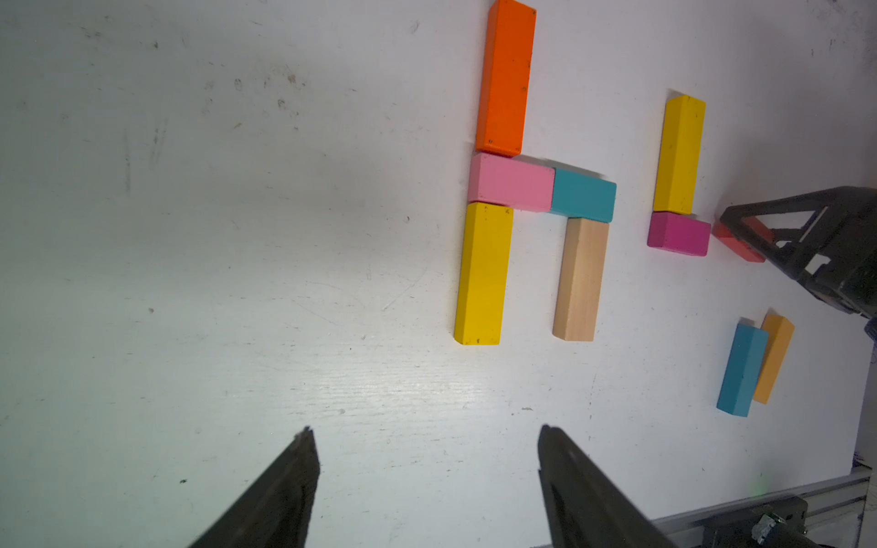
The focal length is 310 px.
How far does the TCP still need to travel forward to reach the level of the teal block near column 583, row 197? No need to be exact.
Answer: 16cm
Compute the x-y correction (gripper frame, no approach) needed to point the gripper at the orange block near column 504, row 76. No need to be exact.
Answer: Right: 4cm / up: 10cm
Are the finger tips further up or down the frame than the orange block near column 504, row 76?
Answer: Down
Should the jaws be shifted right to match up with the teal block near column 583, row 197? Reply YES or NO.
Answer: YES
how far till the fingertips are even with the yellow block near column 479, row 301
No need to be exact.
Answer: 11cm
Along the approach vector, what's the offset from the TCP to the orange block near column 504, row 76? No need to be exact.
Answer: 17cm
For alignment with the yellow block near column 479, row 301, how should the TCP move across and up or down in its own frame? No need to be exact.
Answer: Right: 3cm / down: 2cm
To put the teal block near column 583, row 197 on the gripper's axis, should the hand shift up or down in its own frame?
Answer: Up
